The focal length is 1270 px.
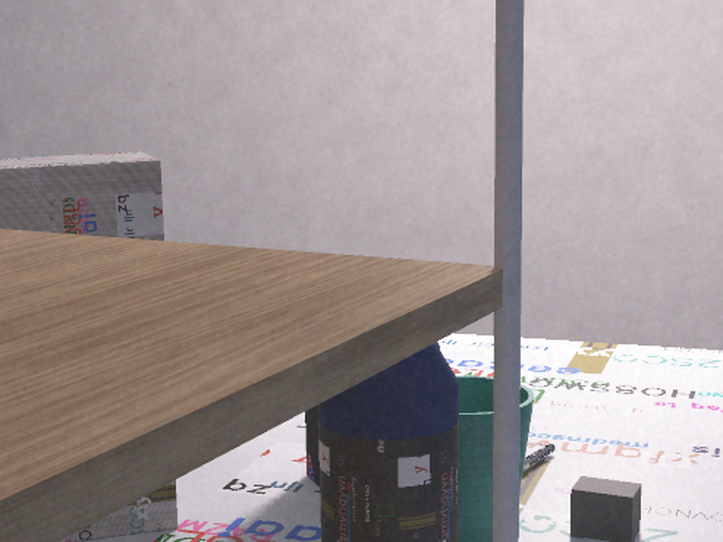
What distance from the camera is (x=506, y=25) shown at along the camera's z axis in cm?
45.8

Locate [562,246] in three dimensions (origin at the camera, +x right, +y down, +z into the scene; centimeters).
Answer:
(43.9, -5.3, 282.3)

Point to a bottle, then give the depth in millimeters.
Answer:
(392, 507), 569 millimeters

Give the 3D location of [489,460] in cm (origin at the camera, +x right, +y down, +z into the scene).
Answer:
(6.6, 9.9, 66.4)

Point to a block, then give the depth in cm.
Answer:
(606, 510), 70.6 cm

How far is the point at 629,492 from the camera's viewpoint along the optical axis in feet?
2.31

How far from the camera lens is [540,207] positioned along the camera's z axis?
2816mm

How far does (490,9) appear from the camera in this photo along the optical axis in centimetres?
275.6

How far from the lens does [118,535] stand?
71.7cm

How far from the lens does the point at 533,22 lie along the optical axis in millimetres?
2745

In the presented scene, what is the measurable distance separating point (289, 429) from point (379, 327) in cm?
53.4

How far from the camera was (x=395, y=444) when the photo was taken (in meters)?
0.56

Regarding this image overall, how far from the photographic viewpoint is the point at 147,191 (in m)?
0.69
